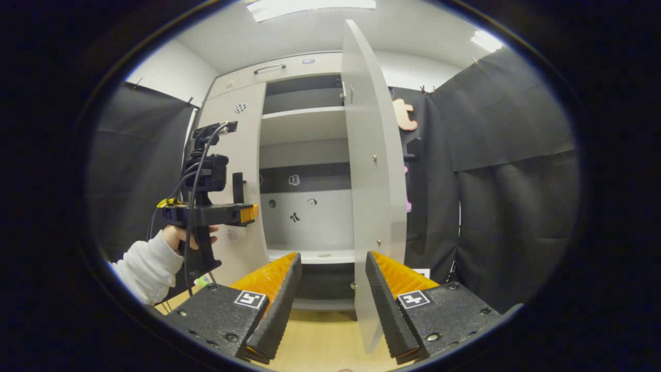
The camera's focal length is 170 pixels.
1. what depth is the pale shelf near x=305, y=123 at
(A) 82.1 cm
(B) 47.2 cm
B
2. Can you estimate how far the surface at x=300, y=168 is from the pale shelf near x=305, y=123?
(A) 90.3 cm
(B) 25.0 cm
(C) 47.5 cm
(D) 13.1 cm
B
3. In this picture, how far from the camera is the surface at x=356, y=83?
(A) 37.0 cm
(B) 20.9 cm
B
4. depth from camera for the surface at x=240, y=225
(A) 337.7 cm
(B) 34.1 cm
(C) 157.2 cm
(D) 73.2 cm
B
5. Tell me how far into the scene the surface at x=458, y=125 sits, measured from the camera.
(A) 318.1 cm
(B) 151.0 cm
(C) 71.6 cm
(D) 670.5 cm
C
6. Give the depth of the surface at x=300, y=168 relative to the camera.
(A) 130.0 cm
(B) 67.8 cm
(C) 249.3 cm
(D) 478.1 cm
B
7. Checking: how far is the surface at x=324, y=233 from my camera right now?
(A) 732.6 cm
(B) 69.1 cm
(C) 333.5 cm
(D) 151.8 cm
B
